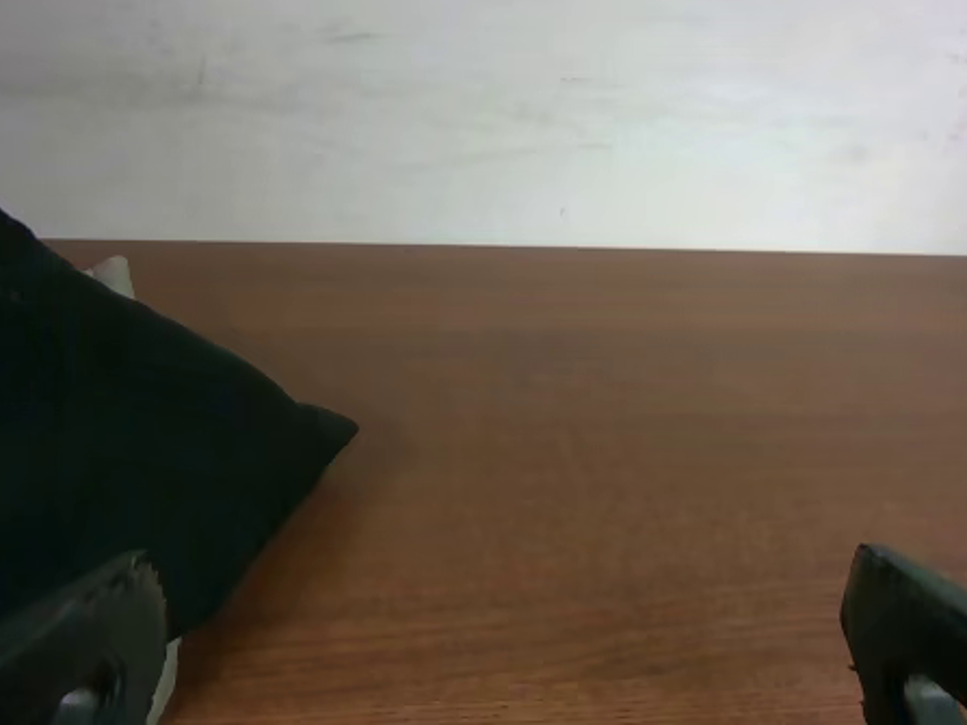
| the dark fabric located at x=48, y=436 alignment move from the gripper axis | 16 centimetres to the left and 7 centimetres down |
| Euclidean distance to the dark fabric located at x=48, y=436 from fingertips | 22 centimetres |
